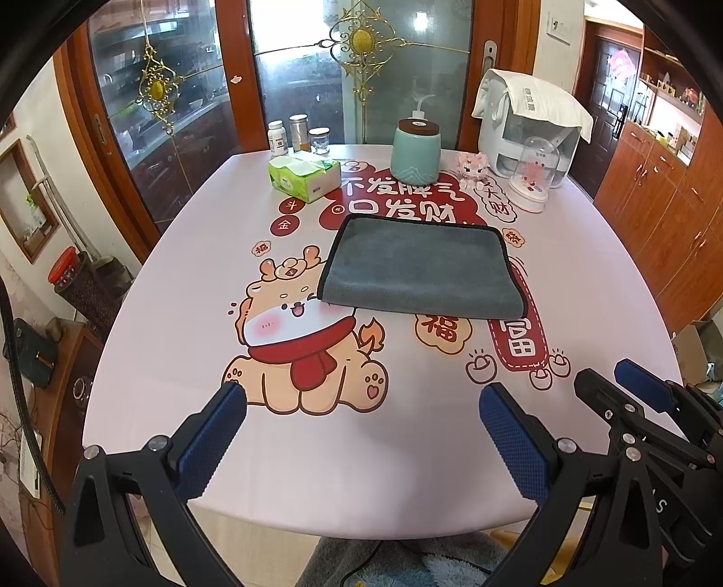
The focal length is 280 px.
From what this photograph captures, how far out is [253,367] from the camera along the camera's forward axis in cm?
33.4

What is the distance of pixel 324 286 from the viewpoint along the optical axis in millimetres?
364

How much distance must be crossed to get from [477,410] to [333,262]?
290 mm

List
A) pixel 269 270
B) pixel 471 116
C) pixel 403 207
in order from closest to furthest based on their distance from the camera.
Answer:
pixel 269 270, pixel 403 207, pixel 471 116

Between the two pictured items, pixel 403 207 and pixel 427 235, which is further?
pixel 403 207

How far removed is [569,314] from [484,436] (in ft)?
0.876

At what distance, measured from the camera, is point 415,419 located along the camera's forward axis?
0.294 meters

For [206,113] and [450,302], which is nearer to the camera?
[450,302]

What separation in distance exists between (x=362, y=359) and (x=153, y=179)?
1.228 meters

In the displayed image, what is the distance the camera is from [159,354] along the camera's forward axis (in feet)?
1.119

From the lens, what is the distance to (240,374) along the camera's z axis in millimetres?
328

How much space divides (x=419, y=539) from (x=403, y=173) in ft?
2.104

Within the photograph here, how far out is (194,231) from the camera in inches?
19.97

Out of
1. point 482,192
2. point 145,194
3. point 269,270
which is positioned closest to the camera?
point 269,270

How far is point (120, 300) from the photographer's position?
1.104 meters

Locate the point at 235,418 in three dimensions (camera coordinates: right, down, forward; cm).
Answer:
(-5.0, 4.6, 9.9)

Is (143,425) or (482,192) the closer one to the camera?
(143,425)

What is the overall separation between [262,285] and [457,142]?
0.751 metres

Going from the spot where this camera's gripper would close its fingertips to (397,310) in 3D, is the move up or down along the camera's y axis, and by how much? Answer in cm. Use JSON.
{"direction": "up", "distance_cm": 2.8}

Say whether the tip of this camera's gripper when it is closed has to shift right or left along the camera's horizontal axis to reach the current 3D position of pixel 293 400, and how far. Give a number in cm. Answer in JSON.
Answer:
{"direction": "left", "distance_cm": 7.8}

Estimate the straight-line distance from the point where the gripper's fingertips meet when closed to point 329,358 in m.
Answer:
0.217

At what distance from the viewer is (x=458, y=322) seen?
1.207 feet

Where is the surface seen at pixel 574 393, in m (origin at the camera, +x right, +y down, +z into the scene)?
(0.304, 0.124, 0.292)

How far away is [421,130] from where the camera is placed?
478 millimetres

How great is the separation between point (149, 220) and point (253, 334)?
1144 mm

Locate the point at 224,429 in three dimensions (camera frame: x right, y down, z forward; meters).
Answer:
(-0.051, 0.046, 0.088)

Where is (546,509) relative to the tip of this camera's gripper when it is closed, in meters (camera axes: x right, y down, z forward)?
(0.047, 0.016, -0.088)
